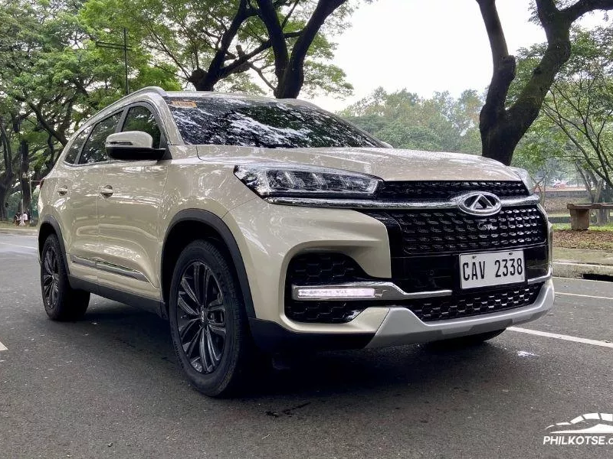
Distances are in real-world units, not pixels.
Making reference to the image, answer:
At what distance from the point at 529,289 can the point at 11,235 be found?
1011 inches

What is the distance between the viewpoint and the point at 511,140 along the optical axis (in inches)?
488

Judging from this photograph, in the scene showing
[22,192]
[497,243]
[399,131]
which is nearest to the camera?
[497,243]

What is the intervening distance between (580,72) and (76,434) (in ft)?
69.8

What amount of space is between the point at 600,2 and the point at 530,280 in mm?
11368

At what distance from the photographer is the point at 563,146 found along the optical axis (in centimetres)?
2980

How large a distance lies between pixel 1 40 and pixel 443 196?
92.5ft

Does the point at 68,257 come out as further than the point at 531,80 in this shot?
No

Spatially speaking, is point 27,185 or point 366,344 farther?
point 27,185

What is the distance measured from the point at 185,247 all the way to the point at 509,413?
1.80m

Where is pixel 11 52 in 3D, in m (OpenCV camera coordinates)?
(-12.70, -7.64, 26.50)

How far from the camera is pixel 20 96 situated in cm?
2670

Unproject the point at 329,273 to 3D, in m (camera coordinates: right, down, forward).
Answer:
(0.10, 0.19, 2.69)

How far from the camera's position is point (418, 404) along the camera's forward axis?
9.74 ft

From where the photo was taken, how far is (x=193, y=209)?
3114mm

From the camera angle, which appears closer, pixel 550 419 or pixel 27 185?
pixel 550 419

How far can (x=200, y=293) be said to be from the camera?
3.20 m

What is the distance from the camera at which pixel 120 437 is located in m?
2.64

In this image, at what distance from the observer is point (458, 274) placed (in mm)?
2853

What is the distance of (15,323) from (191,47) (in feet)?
57.3

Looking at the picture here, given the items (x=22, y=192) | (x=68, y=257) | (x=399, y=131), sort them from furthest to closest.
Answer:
(x=399, y=131)
(x=22, y=192)
(x=68, y=257)

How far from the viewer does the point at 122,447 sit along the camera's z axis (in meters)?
2.54

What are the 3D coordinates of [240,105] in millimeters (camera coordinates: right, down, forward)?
(-442, -826, 4108)
